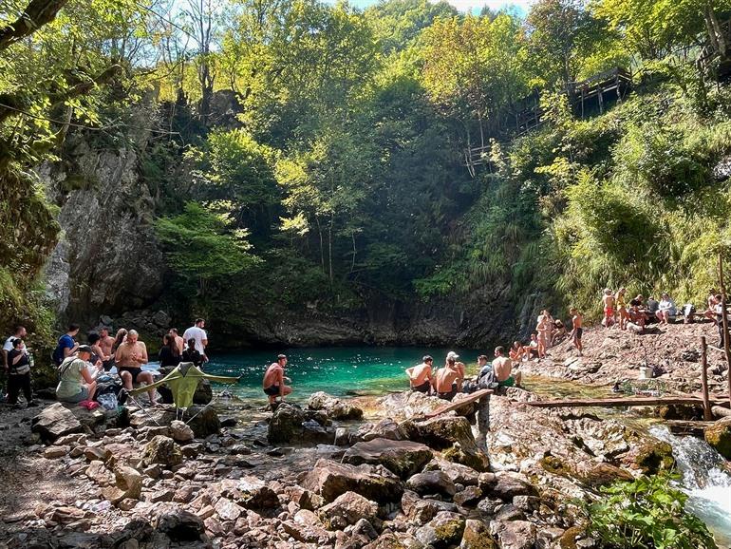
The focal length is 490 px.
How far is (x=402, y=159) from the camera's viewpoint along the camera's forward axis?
1171 inches

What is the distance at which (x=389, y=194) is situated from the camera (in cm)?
2950

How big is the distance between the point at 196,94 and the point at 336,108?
12.7m

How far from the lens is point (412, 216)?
29.3 m

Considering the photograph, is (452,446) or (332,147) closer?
(452,446)

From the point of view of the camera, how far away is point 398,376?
57.5 feet

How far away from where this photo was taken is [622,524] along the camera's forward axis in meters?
4.75

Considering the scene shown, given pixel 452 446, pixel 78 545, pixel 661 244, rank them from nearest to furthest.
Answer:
pixel 78 545
pixel 452 446
pixel 661 244

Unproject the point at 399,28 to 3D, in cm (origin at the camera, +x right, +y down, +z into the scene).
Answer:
(329, -2407, 4822)

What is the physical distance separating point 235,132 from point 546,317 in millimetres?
19853

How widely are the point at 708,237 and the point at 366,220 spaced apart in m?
16.2

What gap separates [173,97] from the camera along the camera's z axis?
33938 millimetres

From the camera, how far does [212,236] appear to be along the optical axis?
23.2 m

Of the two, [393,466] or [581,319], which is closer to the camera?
[393,466]

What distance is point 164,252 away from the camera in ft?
79.8

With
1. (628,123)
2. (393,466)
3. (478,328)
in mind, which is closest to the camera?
(393,466)

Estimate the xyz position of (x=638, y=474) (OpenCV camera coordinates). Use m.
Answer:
(4.02, 2.95, 7.28)

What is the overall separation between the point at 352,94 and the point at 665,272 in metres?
20.9

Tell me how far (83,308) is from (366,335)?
13850 mm

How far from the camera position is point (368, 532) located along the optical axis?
4613mm

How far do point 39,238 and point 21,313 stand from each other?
193cm

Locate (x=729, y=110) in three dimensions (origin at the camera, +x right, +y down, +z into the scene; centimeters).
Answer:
(1351, -608, 1831)
